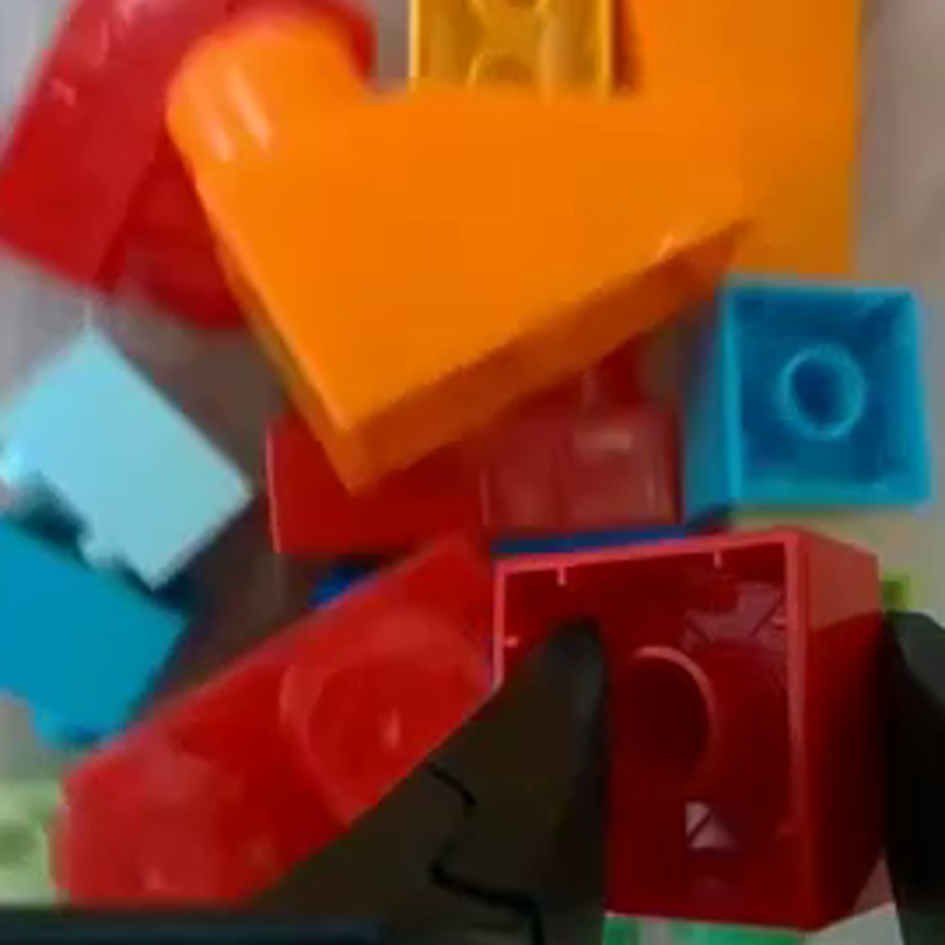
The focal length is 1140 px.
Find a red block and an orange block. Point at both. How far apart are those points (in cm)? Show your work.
Red block: pixel (736, 614), depth ≈ 9.8 cm
Orange block: pixel (470, 229), depth ≈ 14.4 cm
Difference in the image plane ≈ 5.2 cm
Depth difference = 14.4 − 9.8 = 4.6 cm
Distance = √(difference in the image plane² + depth difference²) = √(5.2² + 4.6²) = 6.9 cm
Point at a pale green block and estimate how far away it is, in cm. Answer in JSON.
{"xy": [12, 803], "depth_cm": 18.5}
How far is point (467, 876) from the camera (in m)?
0.06
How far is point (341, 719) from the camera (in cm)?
14.1
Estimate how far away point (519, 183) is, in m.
0.15
